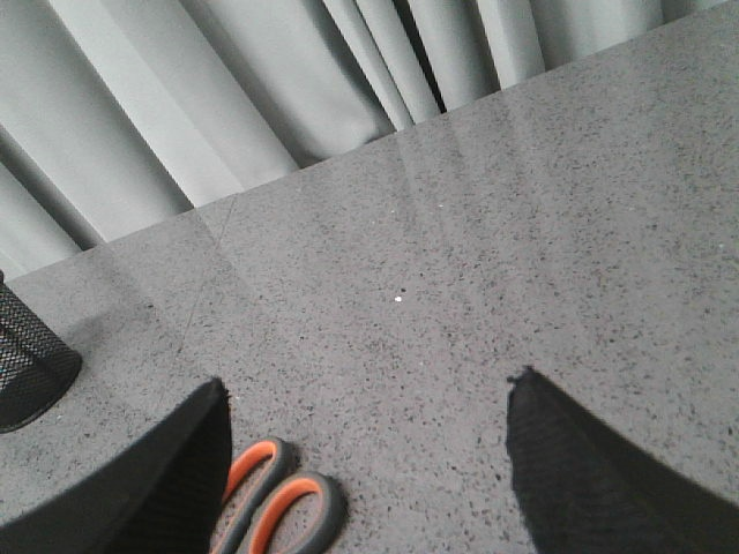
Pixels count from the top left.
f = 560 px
Checking: how far is point column 122, row 32 from my camera right now? Approx. 50.9 cm
Checking: how far is point column 520, row 252 from my camera right now? Approx. 35.3 cm
Checking: how far is point column 703, row 307 from my camera right now? Approx. 27.0 cm
